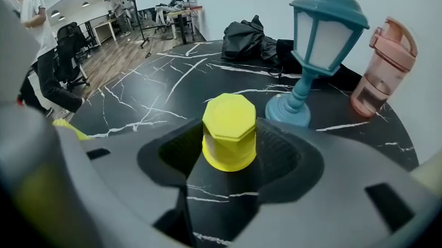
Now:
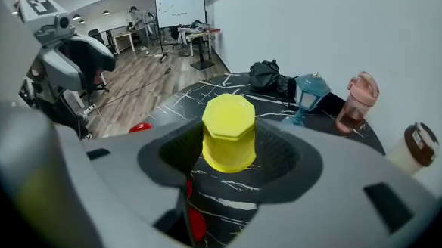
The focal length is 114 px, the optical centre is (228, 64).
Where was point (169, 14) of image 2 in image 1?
out of view
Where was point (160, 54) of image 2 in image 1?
[141, 40]
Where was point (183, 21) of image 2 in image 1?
[162, 1]
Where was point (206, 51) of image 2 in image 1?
[190, 32]
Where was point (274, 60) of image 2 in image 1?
[256, 17]
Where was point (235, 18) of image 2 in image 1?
out of view
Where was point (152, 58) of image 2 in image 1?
[133, 45]
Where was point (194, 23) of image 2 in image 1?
[173, 0]
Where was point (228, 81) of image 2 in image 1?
[195, 50]
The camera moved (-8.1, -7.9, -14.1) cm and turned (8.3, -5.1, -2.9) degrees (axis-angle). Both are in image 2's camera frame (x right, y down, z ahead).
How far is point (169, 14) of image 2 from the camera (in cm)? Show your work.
Same point in image 1: out of view, so can't triangulate
Depth by eye: about 246.1 cm
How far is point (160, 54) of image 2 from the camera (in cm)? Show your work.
Same point in image 1: (141, 40)
Lens distortion: too large to triangulate
Depth by eye: about 309.4 cm
